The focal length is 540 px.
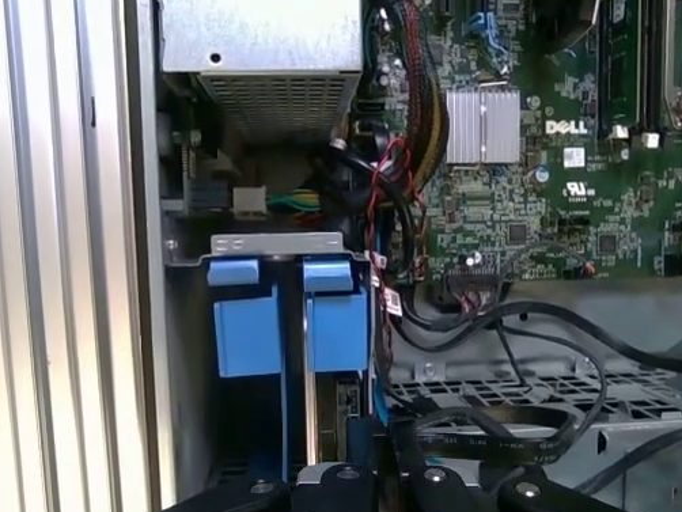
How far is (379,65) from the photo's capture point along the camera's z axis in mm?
312

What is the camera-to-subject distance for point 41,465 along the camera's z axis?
319 mm

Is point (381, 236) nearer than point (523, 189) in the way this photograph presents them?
Yes

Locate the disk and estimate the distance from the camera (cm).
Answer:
(249, 332), 18.0 cm

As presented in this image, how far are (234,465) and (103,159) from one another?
19.3 cm

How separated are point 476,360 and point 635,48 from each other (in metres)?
0.20

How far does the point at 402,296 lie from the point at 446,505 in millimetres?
235

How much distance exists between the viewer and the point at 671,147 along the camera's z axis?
1.105 feet

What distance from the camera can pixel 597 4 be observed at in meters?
0.26

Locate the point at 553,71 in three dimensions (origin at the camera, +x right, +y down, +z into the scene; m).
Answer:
(0.127, -0.111, 0.326)

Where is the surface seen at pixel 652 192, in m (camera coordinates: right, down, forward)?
(0.194, -0.040, 0.335)

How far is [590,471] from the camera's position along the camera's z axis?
10.01 inches

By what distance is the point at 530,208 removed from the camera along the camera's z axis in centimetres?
32.9

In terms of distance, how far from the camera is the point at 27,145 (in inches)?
12.38

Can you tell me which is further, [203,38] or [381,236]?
[381,236]

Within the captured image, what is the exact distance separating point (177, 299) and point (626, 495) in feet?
0.75

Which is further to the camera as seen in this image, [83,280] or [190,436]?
[83,280]

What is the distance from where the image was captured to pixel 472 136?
319mm
